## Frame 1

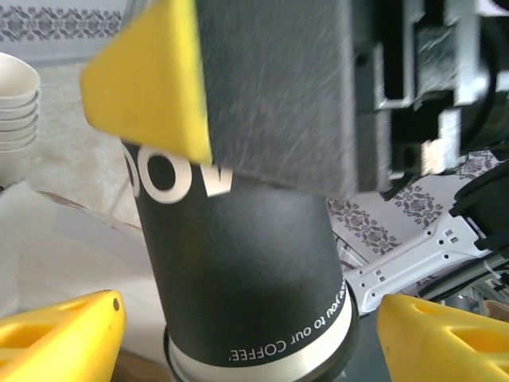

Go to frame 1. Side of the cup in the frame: left.
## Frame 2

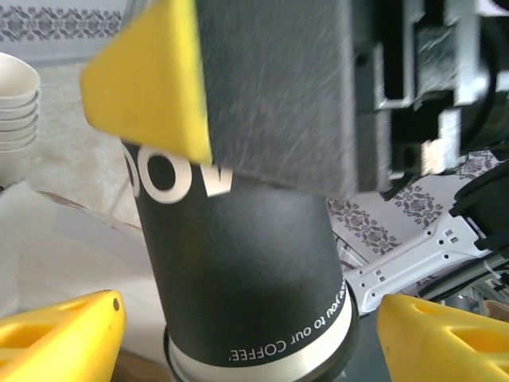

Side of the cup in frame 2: left.
